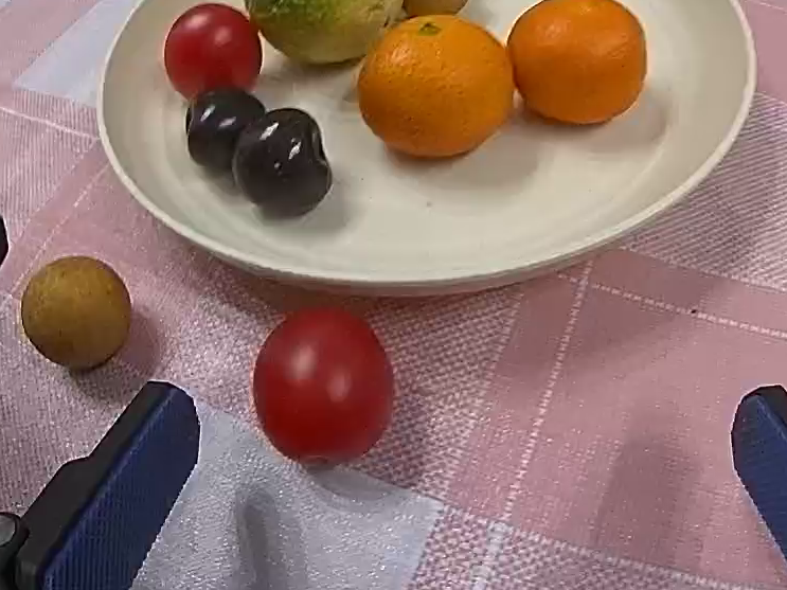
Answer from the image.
(1) To guard the brown round fruit located at column 73, row 315 against a sideways collision with the red tomato located at column 320, row 372, on which side of the brown round fruit located at column 73, row 315 should a bumper go, left or right?
[A] right
[B] left
Solution: A
(2) To push the shallow cream plate located at column 538, row 195 off the farther of the photo's left and right edges, which side of it do I poke, left or right?
[A] left
[B] right
Solution: B
(3) If the red tomato located at column 320, row 372 and the brown round fruit located at column 73, row 315 were packed in a box in reverse order from how the photo shows them, which side would the red tomato located at column 320, row 372 be on, right or left?
[A] right
[B] left
Solution: B
